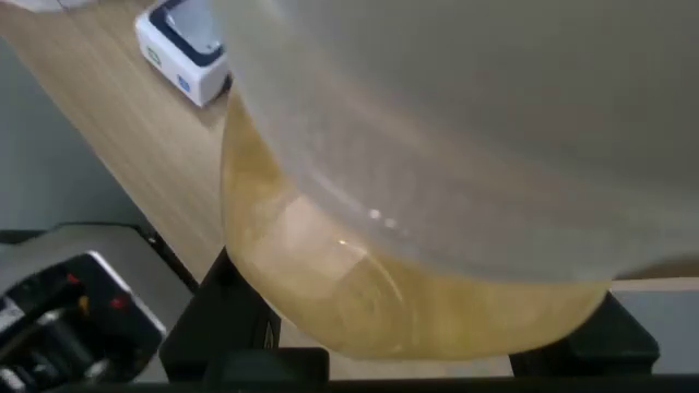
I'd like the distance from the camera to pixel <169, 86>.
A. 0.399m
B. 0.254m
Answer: A
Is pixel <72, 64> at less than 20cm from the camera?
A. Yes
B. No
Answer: B
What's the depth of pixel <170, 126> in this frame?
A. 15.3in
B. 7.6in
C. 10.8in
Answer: A
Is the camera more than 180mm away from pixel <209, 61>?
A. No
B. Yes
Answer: B
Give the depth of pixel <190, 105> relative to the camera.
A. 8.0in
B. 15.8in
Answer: B
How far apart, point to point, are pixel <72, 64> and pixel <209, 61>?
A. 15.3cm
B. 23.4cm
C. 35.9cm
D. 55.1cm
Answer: A
